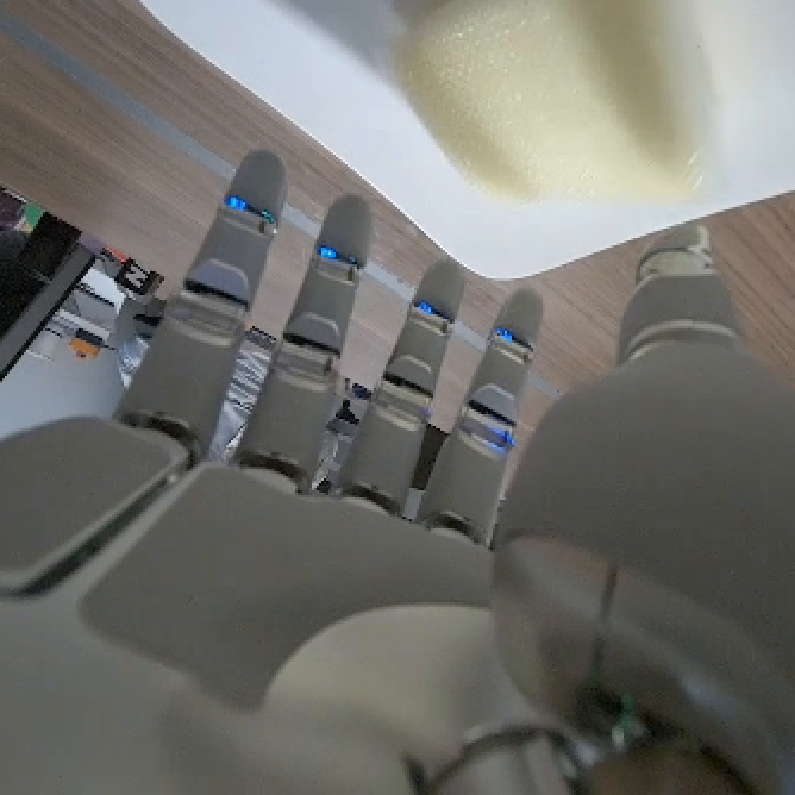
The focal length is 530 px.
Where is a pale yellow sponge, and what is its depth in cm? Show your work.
Location: (551, 89)
Endpoints: (446, 151), (697, 42)
Span in pixels = √((697 − 446)² + (151 − 42)²) = 274 px
Real span ≈ 9.3 cm
Distance = focal length × real span ÷ span in pixels = 530 × 9.3 ÷ 274 = 18.0 cm
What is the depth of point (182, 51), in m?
0.234
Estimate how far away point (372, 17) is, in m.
0.169
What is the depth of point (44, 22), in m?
0.247
